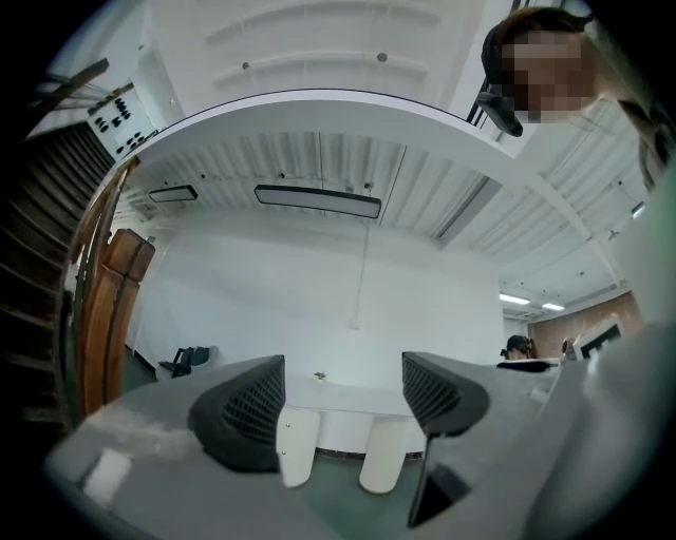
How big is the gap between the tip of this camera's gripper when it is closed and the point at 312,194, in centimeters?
137.5

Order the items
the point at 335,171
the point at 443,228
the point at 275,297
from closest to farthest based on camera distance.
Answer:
the point at 335,171 → the point at 275,297 → the point at 443,228

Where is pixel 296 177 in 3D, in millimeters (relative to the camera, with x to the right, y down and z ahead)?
(-492, -991, 1472)

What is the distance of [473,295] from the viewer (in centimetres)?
165.1

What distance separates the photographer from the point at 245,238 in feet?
5.819

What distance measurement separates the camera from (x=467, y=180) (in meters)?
1.079

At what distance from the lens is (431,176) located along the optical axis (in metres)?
1.166

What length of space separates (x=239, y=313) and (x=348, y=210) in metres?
1.478

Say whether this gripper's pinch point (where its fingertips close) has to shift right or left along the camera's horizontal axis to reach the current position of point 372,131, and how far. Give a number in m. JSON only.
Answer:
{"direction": "right", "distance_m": 0.181}

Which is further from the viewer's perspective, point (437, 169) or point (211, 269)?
point (211, 269)

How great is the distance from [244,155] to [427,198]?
1.905 meters

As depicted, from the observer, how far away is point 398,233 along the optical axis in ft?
6.309

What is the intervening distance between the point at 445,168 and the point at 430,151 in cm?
31.5

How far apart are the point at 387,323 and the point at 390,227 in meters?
1.176

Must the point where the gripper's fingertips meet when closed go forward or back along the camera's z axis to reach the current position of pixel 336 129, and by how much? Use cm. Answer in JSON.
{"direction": "forward", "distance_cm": 74.6}

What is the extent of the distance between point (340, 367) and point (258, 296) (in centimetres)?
106.4

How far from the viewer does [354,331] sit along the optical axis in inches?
56.64

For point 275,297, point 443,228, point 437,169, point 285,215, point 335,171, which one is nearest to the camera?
point 437,169

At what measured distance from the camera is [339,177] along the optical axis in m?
1.413

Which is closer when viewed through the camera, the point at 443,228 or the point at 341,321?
the point at 341,321

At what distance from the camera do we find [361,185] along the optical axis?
1.443m

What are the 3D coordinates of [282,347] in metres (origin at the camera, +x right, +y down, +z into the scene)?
(-0.565, 0.697, 1.338)

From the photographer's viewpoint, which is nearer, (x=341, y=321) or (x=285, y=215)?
(x=341, y=321)

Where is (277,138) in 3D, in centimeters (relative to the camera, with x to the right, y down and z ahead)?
(-58.2, -118.1, 109.0)

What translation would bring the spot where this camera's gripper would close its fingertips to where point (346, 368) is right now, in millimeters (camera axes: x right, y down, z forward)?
(23, 814, 1192)

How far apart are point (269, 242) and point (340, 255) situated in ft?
2.834

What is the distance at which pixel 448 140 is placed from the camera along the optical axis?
749 millimetres
